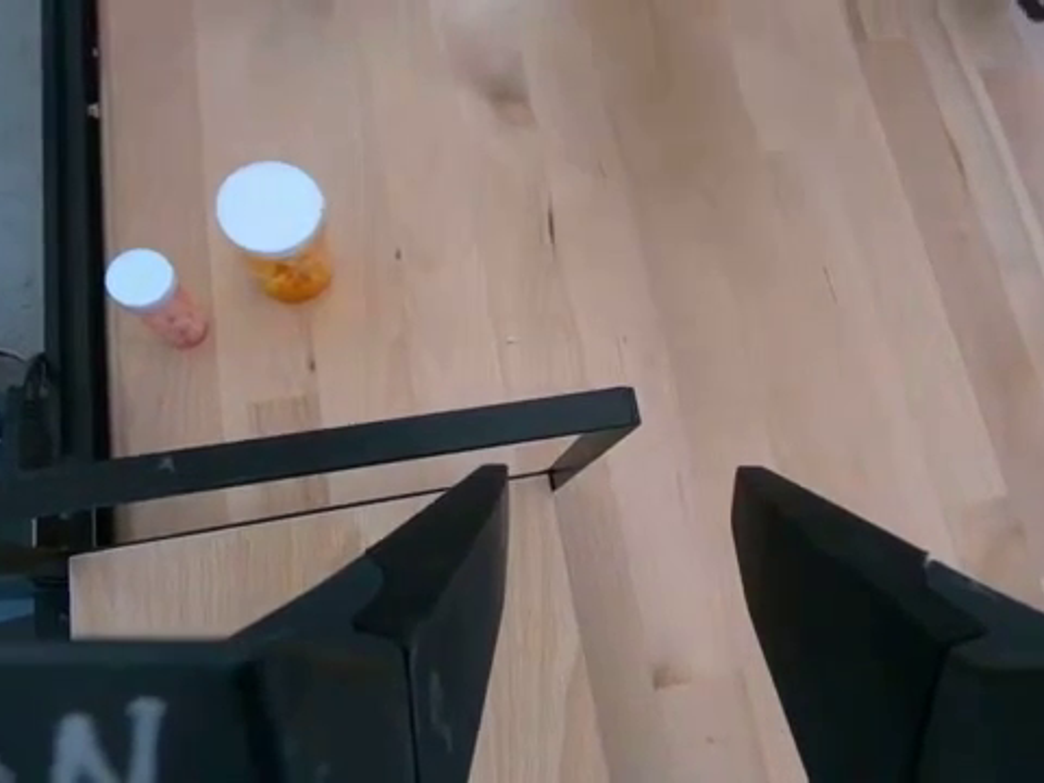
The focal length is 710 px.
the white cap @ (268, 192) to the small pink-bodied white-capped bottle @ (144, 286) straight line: 7 cm
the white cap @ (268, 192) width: 5 cm
